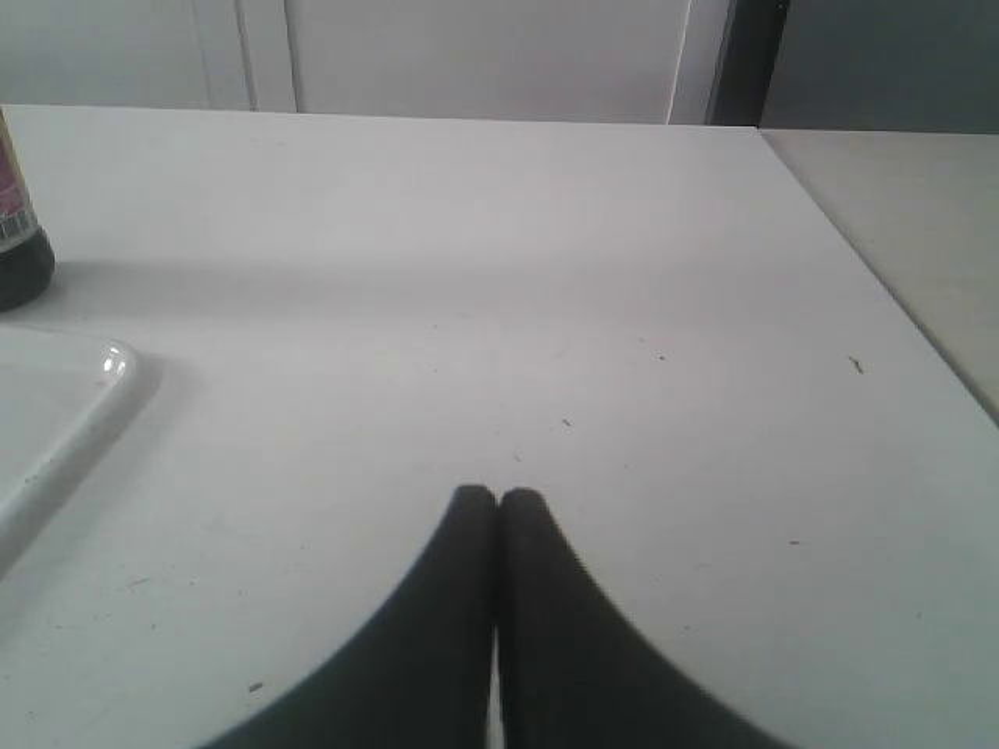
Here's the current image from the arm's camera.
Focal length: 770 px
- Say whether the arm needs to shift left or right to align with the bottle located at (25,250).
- Pretty sure it's left.
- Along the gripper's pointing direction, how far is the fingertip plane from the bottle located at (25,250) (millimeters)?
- 316mm or so.
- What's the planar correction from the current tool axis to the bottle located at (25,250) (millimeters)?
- Shift 253mm to the left and 30mm down.
